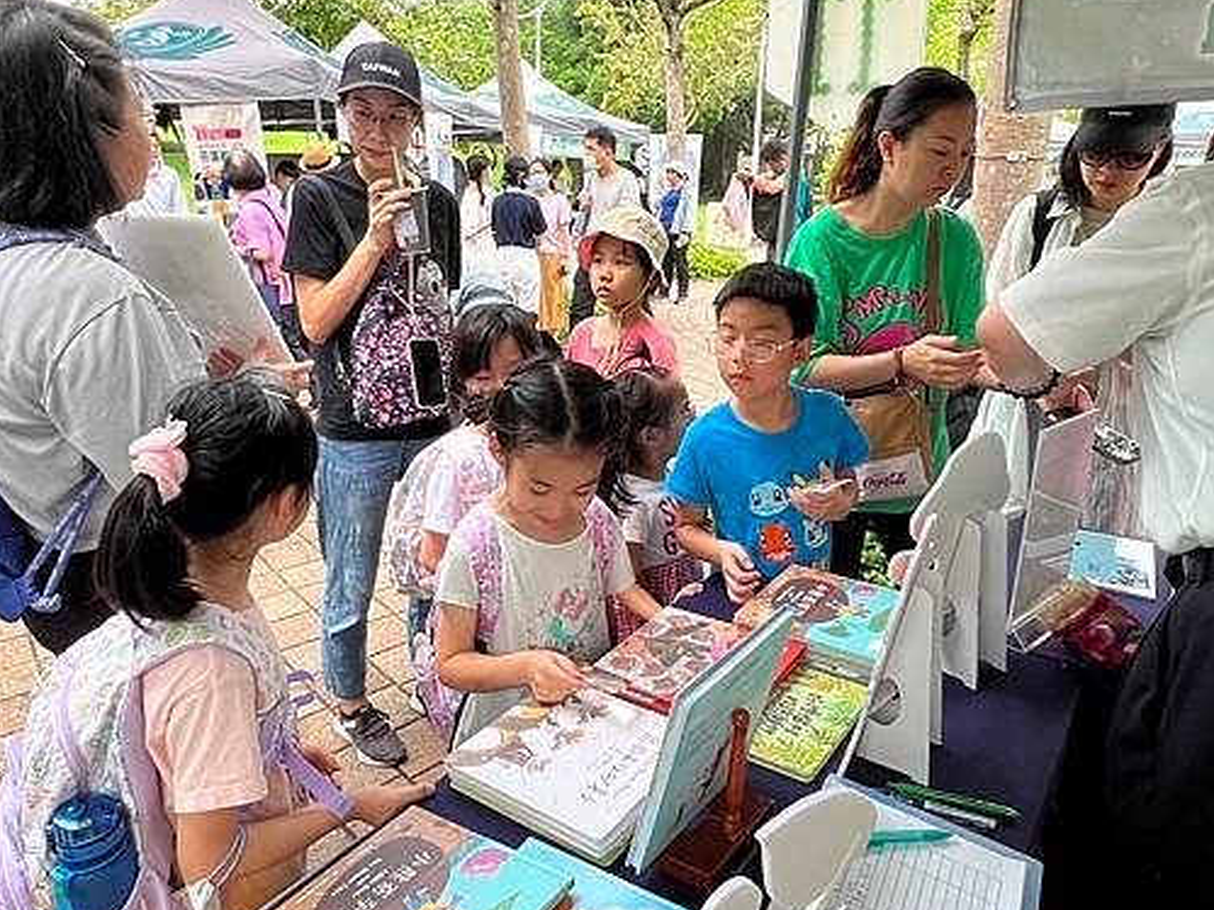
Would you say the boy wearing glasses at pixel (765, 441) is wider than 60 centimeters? Nope.
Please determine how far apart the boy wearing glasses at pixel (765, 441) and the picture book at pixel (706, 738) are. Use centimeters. Measured in 3D, the distance from the boy wearing glasses at pixel (765, 441) to the picture book at pixel (706, 738) is 80 centimeters.
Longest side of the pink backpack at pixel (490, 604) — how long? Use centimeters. The longest measurement of the pink backpack at pixel (490, 604) is around 37 centimeters.
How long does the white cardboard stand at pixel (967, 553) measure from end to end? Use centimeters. At its longest, the white cardboard stand at pixel (967, 553) measures roughly 32 centimeters.
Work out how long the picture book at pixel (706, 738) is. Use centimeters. The object referred to as the picture book at pixel (706, 738) is roughly 29 centimeters long.
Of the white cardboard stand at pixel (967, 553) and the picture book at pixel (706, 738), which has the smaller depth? Of the white cardboard stand at pixel (967, 553) and the picture book at pixel (706, 738), the camera is closer to the picture book.
